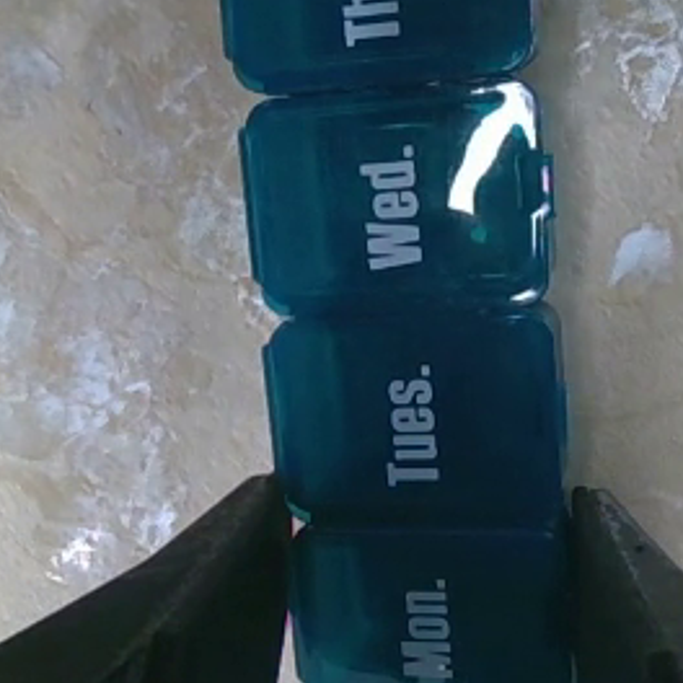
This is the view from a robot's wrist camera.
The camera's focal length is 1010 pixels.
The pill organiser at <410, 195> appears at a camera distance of 126 mm.
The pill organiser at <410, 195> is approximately 25 mm in width.
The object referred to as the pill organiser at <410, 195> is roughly 39 mm long.
